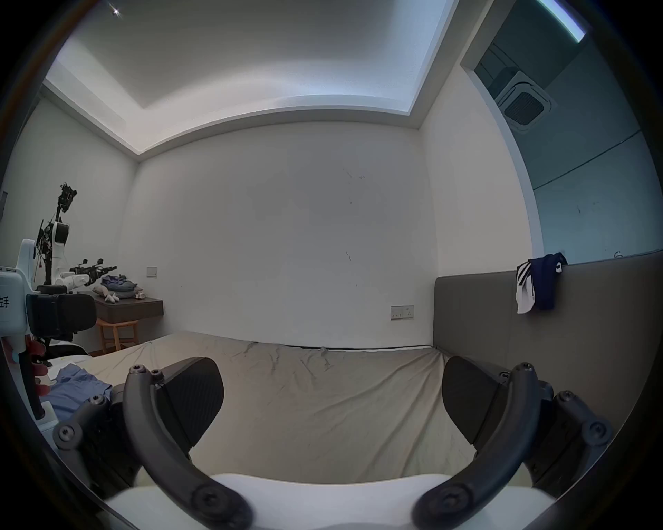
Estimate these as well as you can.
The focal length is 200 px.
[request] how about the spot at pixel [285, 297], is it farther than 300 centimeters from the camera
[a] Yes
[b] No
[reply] b
